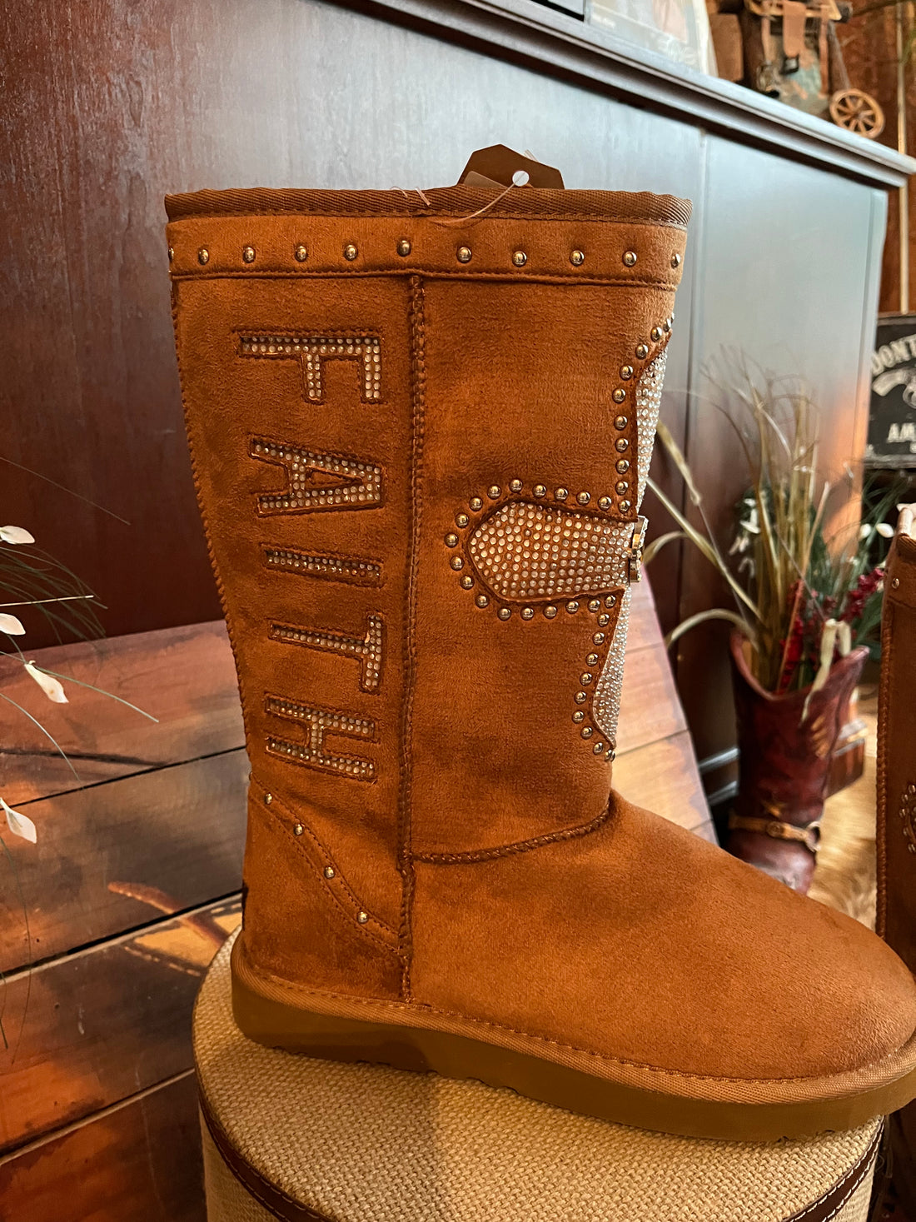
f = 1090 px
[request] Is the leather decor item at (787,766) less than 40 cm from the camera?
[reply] no
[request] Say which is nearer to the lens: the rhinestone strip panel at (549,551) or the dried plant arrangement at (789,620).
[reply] rhinestone strip panel
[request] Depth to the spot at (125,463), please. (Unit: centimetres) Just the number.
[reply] 57.8
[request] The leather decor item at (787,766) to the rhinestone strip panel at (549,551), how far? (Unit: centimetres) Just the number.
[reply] 52.6
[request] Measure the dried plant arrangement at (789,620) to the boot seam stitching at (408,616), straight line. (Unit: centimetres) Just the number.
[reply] 56.8
